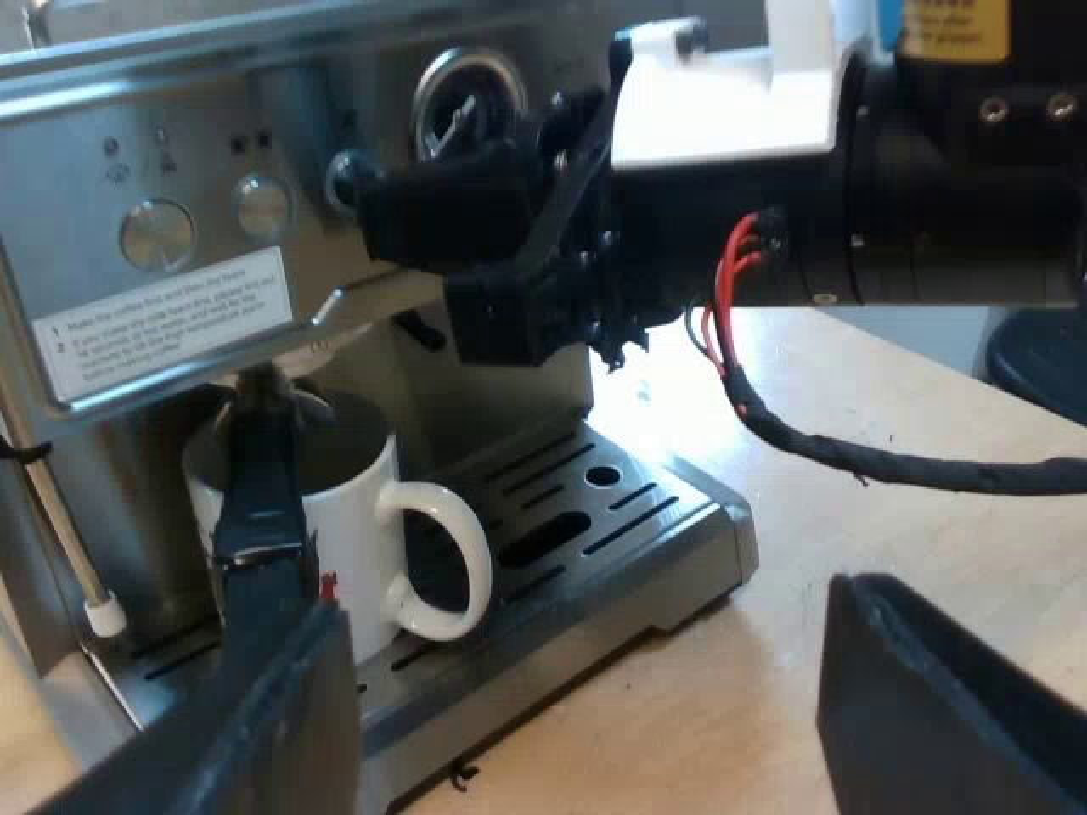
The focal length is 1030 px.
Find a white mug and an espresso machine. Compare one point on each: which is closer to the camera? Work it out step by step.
White mug: pixel (357, 496), depth ~ 38.8 cm
Espresso machine: pixel (191, 145), depth ~ 26.9 cm
Depths: 26.9 < 38.8
Closer to the camera: espresso machine
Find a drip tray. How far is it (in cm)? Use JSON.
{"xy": [608, 547], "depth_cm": 49.5}
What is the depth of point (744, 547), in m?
0.531
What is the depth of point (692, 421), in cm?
68.7
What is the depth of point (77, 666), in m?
0.434
